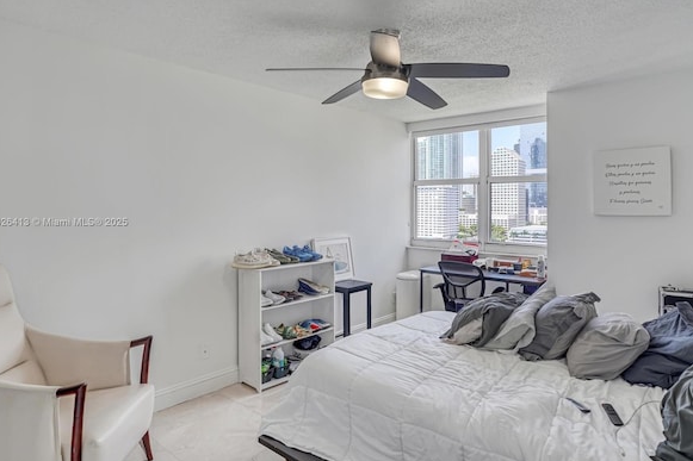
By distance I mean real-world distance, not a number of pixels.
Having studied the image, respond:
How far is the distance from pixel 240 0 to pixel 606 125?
10.4 feet

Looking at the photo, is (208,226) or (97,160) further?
(208,226)

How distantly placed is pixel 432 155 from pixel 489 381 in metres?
3.78

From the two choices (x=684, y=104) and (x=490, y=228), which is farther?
(x=490, y=228)

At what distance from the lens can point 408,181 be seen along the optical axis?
5412 mm

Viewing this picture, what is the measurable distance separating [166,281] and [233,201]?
82 cm

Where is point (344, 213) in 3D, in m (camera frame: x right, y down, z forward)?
(-0.02, -0.18, 4.50)

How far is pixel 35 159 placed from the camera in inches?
98.6

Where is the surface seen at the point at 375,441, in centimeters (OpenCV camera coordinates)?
(13, 93, 187)

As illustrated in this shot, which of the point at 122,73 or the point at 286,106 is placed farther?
the point at 286,106

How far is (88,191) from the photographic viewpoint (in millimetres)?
2725

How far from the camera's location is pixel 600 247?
363 centimetres

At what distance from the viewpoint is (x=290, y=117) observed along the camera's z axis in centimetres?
388

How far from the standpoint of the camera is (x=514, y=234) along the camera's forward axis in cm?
466

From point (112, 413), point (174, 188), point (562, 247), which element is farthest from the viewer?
point (562, 247)

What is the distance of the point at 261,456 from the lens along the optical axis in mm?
2454

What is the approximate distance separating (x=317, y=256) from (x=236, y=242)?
73 cm

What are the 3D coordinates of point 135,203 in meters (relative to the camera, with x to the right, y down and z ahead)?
(-1.46, -0.19, 2.93)

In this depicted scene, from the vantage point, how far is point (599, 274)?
12.0ft

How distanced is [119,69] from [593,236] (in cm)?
397

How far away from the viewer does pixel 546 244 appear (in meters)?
4.18

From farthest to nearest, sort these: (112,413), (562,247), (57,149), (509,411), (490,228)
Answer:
1. (490,228)
2. (562,247)
3. (57,149)
4. (112,413)
5. (509,411)

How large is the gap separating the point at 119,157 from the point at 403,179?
336cm
